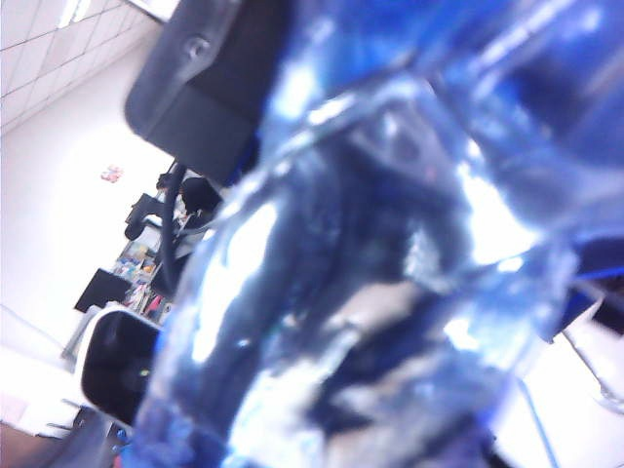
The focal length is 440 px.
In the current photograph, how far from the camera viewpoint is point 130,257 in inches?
120.03
